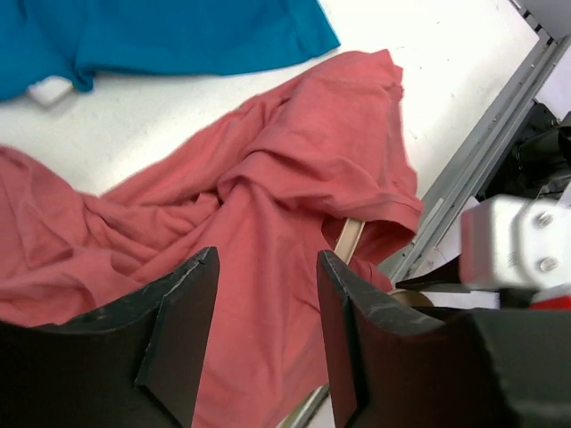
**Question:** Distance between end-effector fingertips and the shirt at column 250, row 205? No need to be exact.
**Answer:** 0.16 m

